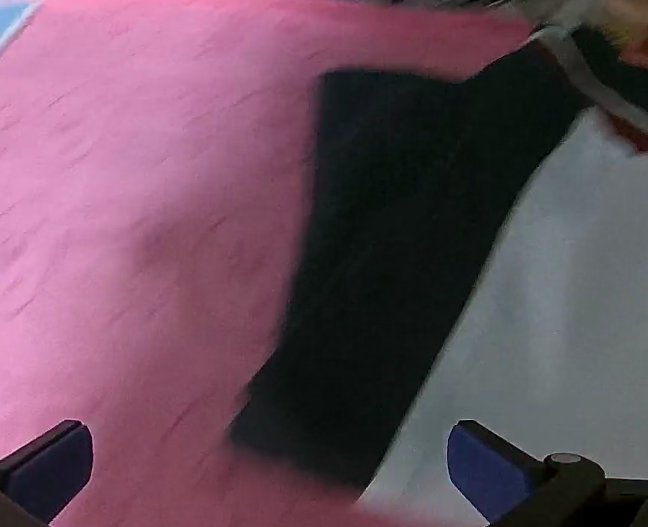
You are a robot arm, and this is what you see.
The camera sees the pink table @ (52, 257) at a depth of 26.1 cm.
The spot at pixel (491, 254) lies at roughly 25.9 cm from the camera.
The estimated depth of the spot at pixel (111, 147) from the camera is 30.0 cm.
